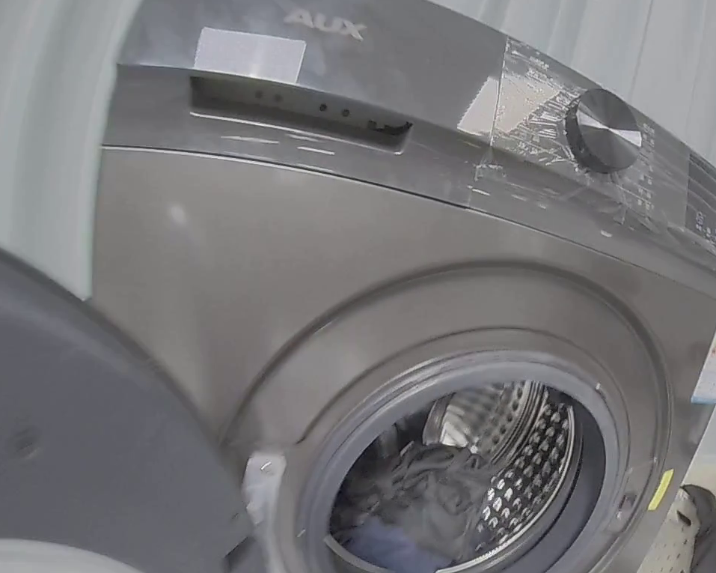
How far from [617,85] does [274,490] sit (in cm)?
111.7

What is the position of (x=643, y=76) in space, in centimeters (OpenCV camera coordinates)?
(68.8, -61.5, 82.4)

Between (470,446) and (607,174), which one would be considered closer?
(607,174)

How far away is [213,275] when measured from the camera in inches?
9.18

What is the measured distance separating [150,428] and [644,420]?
410 millimetres

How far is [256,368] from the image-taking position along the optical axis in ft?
0.807

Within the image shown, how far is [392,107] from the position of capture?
21.8 cm

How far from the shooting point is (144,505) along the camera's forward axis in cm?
14.5

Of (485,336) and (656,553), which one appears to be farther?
(656,553)

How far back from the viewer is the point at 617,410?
29.8 centimetres

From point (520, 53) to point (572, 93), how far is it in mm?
46

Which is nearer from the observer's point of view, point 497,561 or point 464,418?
point 497,561

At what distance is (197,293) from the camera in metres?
0.234

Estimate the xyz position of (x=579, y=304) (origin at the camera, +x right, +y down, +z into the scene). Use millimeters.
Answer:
(170, 8, 273)

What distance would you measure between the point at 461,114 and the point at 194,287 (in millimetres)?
182

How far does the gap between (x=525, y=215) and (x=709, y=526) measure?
0.716 metres

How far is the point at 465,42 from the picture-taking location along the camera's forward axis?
0.747ft

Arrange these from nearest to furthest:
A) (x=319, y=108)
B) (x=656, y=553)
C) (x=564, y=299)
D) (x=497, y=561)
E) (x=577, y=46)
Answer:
(x=319, y=108)
(x=564, y=299)
(x=497, y=561)
(x=656, y=553)
(x=577, y=46)

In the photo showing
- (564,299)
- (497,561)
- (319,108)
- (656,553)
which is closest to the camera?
(319,108)

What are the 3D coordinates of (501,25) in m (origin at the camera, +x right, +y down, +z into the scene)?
(0.268, -0.595, 0.778)

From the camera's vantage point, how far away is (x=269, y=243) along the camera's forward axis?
9.21 inches

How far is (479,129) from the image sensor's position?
22.6 cm

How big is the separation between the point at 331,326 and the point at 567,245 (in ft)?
0.567
